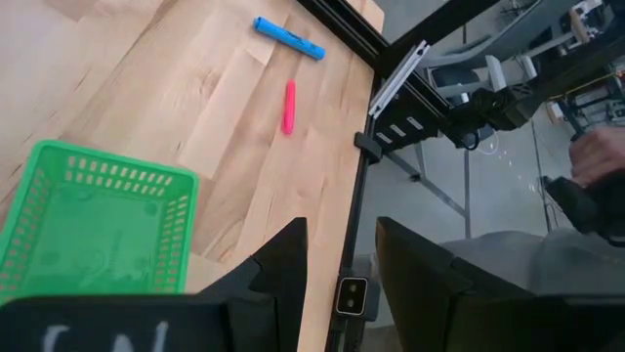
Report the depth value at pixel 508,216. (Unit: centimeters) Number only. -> 295.5
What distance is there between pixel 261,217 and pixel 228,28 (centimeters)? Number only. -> 25.3
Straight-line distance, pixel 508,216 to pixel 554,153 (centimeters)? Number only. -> 241.8
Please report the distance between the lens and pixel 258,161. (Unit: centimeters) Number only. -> 39.2
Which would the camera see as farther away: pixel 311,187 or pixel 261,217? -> pixel 311,187
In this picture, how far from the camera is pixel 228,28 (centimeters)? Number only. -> 41.6
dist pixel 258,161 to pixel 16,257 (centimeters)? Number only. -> 23.5
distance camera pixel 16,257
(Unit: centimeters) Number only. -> 21.1
